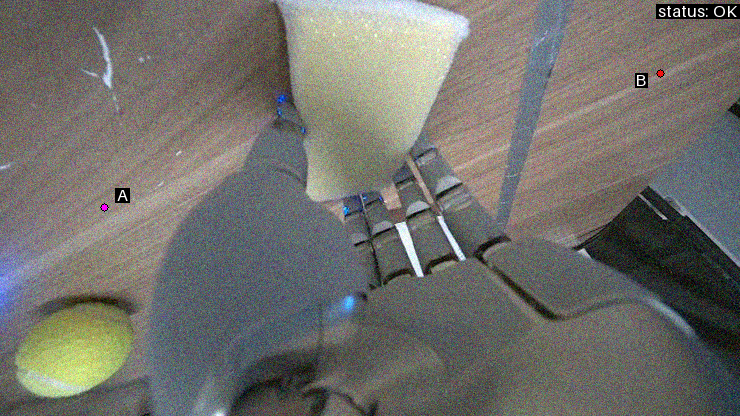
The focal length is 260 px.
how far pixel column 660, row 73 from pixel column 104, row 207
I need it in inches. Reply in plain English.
Roughly 15.6 in.
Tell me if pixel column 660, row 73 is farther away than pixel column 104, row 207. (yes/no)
yes
